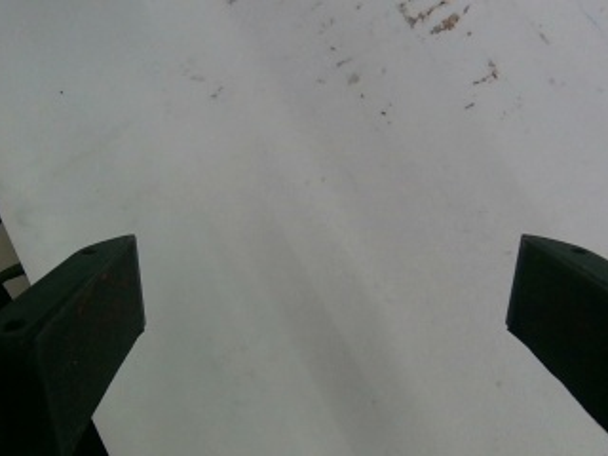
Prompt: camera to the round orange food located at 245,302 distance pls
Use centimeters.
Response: no round orange food visible

